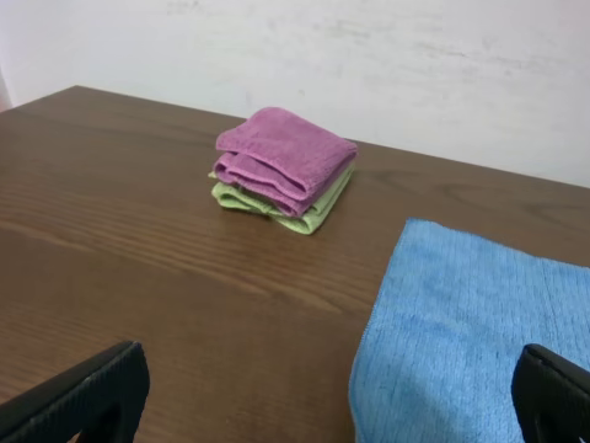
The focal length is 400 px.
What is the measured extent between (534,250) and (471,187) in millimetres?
134

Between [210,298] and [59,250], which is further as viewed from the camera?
[59,250]

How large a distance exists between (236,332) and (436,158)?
42.3 centimetres

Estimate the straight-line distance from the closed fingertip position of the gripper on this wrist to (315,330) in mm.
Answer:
217

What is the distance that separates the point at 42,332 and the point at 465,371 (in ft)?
0.986

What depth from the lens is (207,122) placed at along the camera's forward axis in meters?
0.623

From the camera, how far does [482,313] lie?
330 millimetres

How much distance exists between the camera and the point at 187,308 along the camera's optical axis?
1.037 ft

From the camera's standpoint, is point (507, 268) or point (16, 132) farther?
point (16, 132)

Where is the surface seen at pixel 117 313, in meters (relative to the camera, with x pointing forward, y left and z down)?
(0.308, 0.132, 0.068)

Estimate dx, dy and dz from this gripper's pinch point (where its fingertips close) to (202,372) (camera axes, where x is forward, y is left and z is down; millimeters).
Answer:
(177, 68, 67)

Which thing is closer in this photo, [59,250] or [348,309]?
[348,309]

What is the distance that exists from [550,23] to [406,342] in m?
0.470

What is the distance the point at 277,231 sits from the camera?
40.6 cm

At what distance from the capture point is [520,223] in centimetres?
45.5

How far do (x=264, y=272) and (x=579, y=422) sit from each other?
0.976ft

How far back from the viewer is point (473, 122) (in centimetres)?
57.4

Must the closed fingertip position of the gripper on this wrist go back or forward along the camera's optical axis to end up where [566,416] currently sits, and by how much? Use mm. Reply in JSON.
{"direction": "back", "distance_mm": 23}

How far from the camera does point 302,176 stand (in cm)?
37.6

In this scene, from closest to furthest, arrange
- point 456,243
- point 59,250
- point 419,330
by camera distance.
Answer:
point 419,330 → point 59,250 → point 456,243

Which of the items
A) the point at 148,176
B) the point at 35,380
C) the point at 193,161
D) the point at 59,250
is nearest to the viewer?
the point at 35,380

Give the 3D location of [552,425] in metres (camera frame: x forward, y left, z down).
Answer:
(0.077, -0.053, 0.042)

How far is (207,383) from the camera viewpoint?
265mm

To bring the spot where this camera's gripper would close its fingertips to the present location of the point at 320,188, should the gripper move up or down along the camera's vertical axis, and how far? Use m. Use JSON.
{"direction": "up", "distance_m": 0.066}

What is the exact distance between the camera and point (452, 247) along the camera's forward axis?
40.2 cm

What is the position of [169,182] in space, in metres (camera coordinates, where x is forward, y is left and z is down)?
(0.467, 0.142, -0.044)
